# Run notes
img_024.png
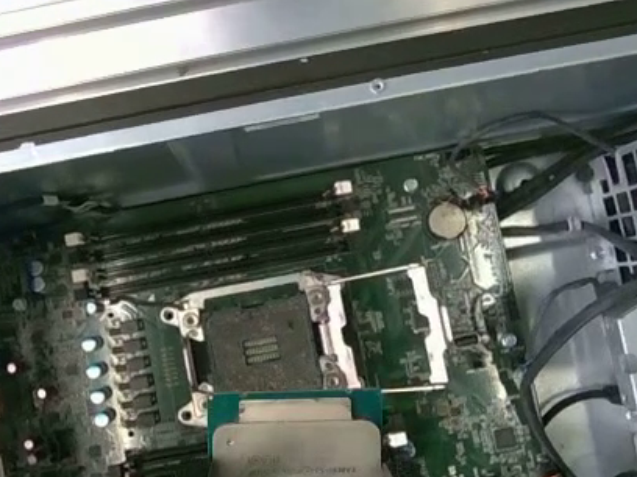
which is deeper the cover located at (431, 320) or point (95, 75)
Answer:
point (95, 75)
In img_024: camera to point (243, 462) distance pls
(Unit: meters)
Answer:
0.154 meters
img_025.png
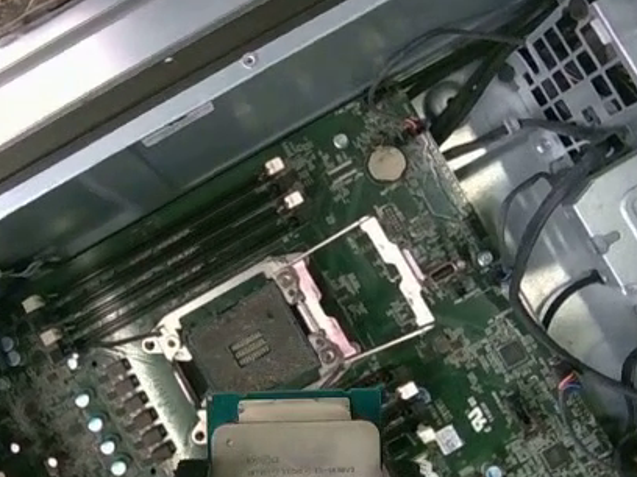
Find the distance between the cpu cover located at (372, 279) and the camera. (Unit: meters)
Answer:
0.340 meters
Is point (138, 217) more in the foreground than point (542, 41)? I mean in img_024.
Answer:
no
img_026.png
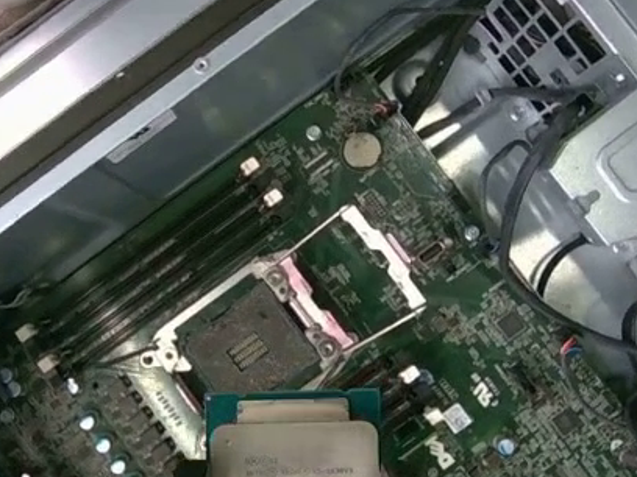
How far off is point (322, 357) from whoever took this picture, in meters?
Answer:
0.329 meters
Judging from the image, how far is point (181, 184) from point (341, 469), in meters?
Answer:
0.209 meters
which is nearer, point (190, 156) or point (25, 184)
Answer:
point (25, 184)
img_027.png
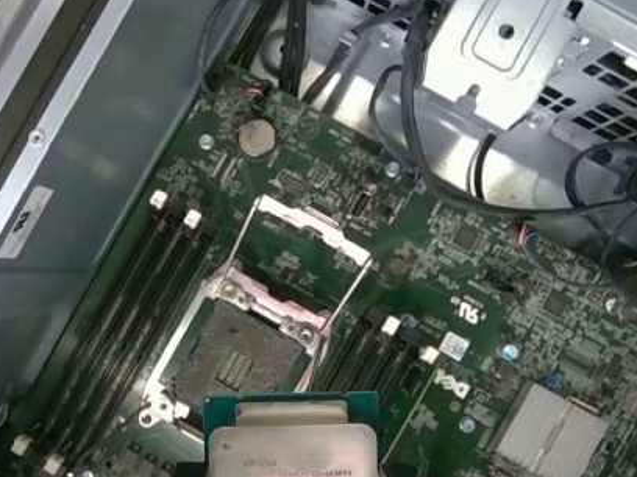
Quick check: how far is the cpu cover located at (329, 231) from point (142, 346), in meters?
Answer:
0.121 meters
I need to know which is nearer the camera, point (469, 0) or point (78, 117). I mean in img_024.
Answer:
point (78, 117)
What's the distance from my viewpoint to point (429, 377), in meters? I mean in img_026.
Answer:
0.328 meters
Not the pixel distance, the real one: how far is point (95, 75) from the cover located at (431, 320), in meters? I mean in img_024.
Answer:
0.247 meters
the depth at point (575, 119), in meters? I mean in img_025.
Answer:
0.333 meters
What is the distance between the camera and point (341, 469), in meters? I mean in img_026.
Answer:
0.155 meters
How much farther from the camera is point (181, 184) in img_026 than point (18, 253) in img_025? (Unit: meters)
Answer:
0.043 meters
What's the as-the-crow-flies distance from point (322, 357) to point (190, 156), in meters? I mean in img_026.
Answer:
0.126 meters
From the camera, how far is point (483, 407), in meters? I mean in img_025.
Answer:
0.339 meters
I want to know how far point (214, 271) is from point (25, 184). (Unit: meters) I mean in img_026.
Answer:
0.155 meters
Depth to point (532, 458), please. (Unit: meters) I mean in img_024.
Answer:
0.345 meters
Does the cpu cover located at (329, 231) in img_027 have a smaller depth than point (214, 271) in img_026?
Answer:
yes
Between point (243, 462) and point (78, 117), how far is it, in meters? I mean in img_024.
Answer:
0.120 meters
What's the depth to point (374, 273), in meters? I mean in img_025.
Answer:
0.340 meters
